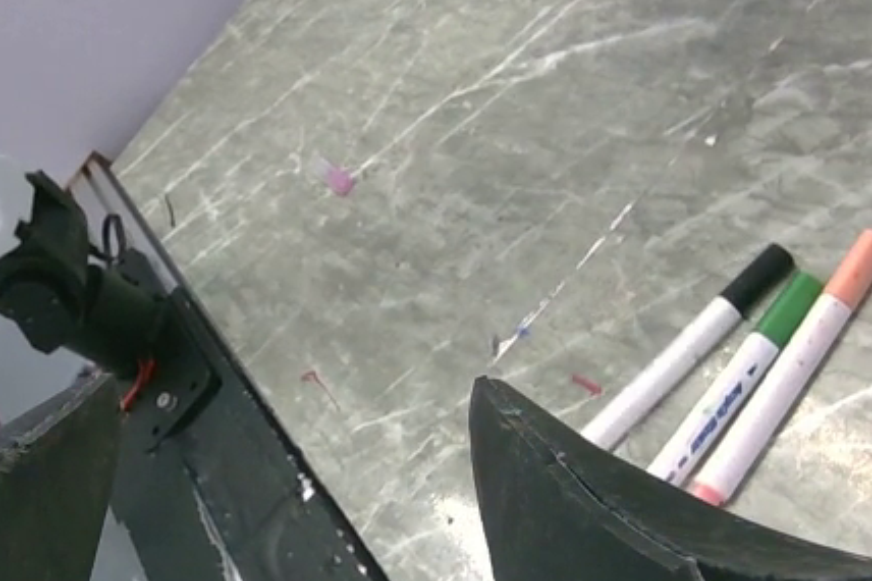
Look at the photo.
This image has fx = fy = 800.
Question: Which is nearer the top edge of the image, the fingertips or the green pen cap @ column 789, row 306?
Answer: The green pen cap @ column 789, row 306 is closer to the top edge than the fingertips.

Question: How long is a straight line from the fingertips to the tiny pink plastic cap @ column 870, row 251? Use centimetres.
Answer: The tiny pink plastic cap @ column 870, row 251 is 26.3 centimeters away.

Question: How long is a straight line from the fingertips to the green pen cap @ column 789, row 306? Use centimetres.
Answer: The green pen cap @ column 789, row 306 is 24.8 centimeters away.

